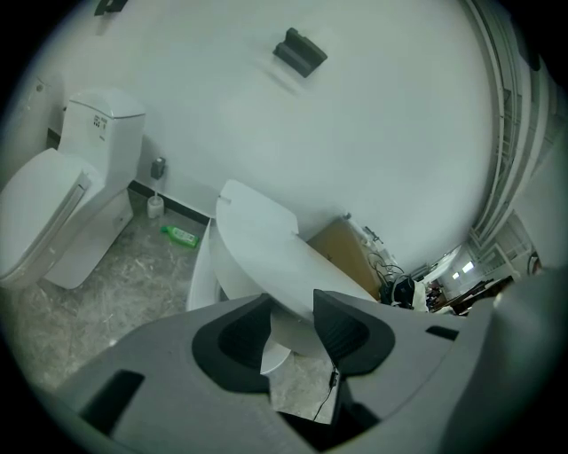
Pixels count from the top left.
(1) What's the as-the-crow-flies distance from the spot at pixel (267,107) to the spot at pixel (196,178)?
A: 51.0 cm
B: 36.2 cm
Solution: A
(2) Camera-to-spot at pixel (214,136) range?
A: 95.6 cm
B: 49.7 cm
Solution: B
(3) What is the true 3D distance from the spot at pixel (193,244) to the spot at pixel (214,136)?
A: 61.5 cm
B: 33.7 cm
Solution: A
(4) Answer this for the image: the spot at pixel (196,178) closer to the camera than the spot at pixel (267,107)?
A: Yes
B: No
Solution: B
